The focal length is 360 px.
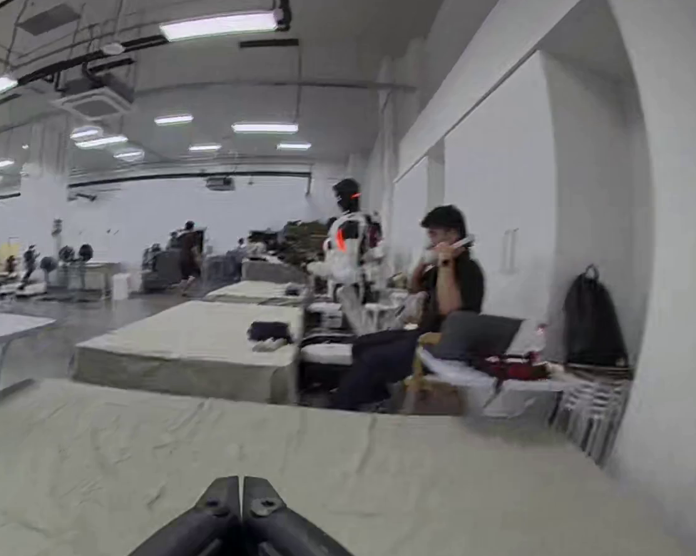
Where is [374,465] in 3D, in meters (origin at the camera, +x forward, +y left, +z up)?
(0.809, -0.087, -0.456)

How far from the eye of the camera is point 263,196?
7763mm

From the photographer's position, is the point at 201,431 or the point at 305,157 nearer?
the point at 201,431

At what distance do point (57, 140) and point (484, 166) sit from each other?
882.5 cm

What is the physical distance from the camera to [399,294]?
11.824 feet

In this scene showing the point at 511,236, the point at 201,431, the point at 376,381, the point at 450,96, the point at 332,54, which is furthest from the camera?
the point at 332,54

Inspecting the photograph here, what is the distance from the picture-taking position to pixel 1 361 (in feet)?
2.60

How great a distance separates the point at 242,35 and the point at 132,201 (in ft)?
14.54

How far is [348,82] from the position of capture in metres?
6.09

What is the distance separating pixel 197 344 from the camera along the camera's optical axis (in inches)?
68.03

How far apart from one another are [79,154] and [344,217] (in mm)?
8060

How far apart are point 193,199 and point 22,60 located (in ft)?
15.64

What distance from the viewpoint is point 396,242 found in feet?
18.30

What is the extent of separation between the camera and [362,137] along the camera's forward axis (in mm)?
8240

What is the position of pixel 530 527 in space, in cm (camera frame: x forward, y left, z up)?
(59.1, -43.8, -49.8)

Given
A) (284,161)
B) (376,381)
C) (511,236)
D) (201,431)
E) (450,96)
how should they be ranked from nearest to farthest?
1. (201,431)
2. (376,381)
3. (511,236)
4. (450,96)
5. (284,161)

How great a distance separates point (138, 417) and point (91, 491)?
36.0cm

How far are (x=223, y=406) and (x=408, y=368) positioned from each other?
974 millimetres

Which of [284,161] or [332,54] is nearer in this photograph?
[332,54]

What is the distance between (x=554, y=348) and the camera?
175.4 centimetres

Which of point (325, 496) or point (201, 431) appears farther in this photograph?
point (201, 431)

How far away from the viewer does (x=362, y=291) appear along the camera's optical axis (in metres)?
2.63

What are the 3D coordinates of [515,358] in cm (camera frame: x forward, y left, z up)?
(120.7, -62.2, -26.5)
